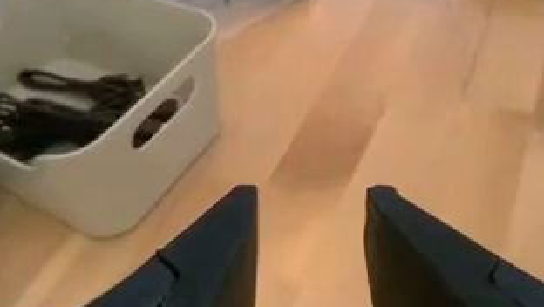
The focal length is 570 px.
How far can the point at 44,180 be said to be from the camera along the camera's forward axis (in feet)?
0.983

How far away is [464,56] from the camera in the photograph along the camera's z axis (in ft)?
1.387

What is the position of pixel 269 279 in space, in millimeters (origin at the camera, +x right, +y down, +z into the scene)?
(-2, 68, 311)

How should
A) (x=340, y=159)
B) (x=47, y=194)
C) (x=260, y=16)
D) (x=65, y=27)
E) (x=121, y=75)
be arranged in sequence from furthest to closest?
(x=260, y=16) → (x=65, y=27) → (x=121, y=75) → (x=340, y=159) → (x=47, y=194)

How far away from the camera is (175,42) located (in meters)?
0.377

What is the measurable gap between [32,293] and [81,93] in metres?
0.165

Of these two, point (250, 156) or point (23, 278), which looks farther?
point (250, 156)

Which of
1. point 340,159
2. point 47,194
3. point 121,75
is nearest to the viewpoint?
point 47,194

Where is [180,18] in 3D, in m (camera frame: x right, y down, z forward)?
(-0.060, -0.088, 0.360)

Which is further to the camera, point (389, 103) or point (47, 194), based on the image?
point (389, 103)

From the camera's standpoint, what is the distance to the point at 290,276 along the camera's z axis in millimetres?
310

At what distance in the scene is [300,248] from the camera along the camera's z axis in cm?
32.2

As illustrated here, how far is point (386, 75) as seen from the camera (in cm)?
41.6

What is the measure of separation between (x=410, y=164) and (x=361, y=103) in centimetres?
6.5

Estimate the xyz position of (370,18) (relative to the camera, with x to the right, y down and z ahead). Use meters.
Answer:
(0.082, -0.114, 0.469)

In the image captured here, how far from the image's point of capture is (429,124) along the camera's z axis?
1.239 feet

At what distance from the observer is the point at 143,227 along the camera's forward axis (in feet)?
1.120

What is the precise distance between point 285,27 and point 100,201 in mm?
234

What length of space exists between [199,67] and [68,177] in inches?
3.85

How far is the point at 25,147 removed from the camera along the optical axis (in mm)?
384

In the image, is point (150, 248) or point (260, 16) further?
point (260, 16)

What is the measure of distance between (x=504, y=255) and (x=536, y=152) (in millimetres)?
81

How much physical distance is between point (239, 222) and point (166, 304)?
1.03 inches
